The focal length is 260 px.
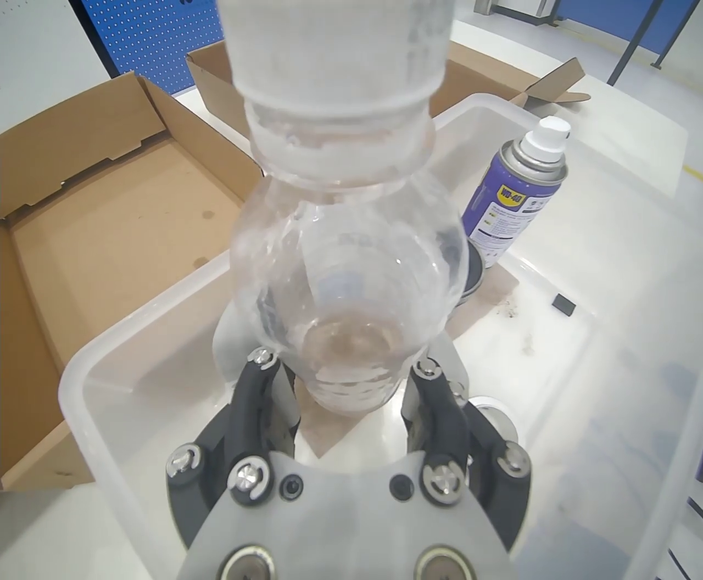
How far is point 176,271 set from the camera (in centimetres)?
22.0

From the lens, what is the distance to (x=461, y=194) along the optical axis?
24.2cm

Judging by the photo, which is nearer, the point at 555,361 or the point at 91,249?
the point at 555,361

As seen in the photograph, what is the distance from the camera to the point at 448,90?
302mm

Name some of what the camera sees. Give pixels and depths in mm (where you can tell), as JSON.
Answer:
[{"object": "clear plastic bin", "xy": [620, 182]}, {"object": "clear bottle", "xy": [351, 257]}, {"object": "spray can", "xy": [513, 193], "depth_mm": 157}]

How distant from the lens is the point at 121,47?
1.380 metres

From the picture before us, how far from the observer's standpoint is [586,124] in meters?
0.343

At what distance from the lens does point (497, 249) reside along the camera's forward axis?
199 millimetres

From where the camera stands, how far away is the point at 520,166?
0.146 meters

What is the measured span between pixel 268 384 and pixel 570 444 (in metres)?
0.206

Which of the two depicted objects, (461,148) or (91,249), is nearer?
(461,148)

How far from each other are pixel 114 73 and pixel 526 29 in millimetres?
3980

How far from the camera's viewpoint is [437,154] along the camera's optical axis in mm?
188

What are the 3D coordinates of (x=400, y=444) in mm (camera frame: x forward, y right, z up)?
(166, 36, -92)

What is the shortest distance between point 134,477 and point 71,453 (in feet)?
0.291

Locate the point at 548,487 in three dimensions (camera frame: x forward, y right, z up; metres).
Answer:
(0.155, 0.130, -0.118)

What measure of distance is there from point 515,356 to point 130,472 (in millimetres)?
227

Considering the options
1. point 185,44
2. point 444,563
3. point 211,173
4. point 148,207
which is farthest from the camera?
point 185,44
